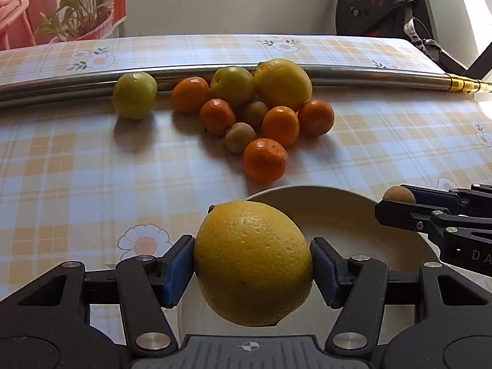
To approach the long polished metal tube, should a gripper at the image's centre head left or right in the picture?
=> left
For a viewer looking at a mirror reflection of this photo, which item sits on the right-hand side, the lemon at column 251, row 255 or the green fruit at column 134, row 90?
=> the green fruit
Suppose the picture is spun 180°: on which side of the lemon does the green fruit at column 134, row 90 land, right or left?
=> right
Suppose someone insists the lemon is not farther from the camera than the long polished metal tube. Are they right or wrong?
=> right
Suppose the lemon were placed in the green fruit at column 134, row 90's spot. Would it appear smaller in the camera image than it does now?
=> yes
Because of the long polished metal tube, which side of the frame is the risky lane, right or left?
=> left
